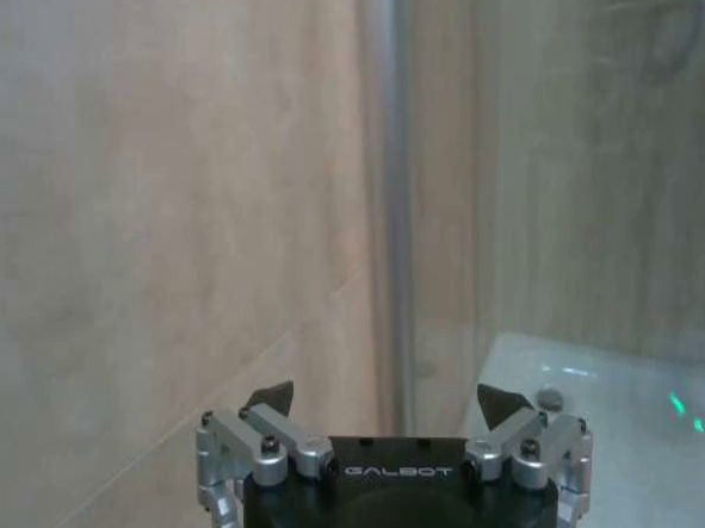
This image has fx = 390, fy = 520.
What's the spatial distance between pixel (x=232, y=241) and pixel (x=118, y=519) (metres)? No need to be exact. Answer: 0.15 metres
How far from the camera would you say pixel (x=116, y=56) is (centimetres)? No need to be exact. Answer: 22 centimetres
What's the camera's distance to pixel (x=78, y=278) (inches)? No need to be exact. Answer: 8 inches
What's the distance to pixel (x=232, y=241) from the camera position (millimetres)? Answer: 297 millimetres
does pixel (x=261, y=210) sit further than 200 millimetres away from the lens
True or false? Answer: true
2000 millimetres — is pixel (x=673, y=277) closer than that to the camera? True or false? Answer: true
